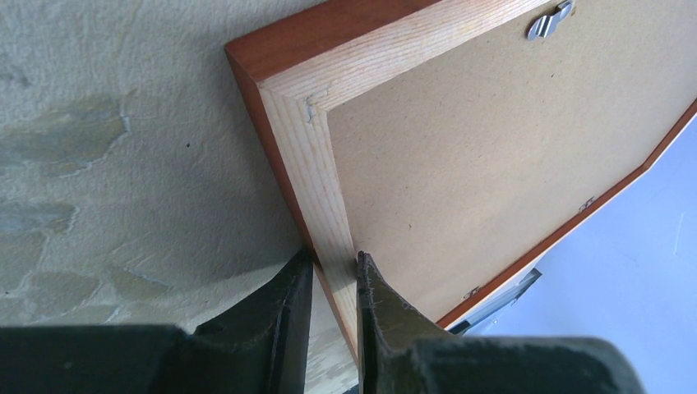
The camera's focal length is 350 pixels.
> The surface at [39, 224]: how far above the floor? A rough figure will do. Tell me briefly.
The surface at [39, 224] is 0.00 m above the floor.
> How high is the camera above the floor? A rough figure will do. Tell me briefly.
The lens's height over the floor is 0.08 m.
